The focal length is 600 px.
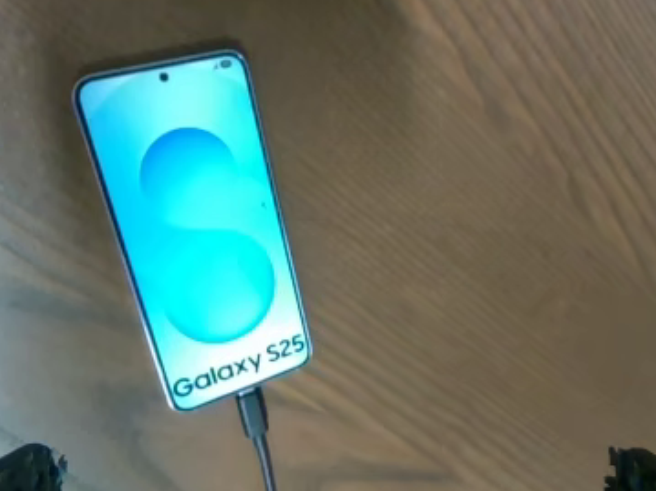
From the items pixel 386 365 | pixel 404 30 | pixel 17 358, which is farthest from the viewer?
pixel 386 365

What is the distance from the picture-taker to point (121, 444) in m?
0.26

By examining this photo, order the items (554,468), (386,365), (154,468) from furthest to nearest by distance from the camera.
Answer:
(554,468) > (386,365) > (154,468)

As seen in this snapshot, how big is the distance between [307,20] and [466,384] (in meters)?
0.22

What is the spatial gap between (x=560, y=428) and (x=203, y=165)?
0.985ft

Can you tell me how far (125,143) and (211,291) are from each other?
70 mm

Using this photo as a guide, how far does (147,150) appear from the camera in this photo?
0.24m

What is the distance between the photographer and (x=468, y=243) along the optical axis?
1.086 ft

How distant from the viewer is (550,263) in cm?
36.4

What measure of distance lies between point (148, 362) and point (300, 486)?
10.9 cm

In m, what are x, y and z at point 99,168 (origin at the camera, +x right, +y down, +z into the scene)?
(-0.088, -0.029, 0.230)

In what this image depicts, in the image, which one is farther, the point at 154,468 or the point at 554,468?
the point at 554,468

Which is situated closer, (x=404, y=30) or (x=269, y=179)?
(x=269, y=179)

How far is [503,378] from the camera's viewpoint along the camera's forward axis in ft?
1.19

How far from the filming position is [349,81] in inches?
11.10

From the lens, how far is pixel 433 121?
307 millimetres

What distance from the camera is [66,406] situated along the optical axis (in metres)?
0.24

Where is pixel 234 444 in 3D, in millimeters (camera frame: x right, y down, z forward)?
(-45, 96, 283)

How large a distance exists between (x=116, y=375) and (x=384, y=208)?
0.15 metres

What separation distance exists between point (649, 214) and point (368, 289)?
0.735 feet

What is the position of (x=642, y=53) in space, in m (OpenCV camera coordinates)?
(0.196, -0.119, 0.372)

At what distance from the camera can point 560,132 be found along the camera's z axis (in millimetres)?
350
